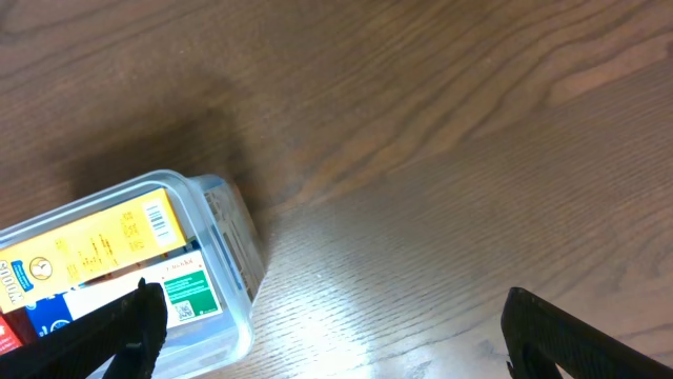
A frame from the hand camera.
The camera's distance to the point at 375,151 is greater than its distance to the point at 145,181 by 8 cm.
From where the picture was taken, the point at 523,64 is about 28 cm away.
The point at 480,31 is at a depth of 28 cm.
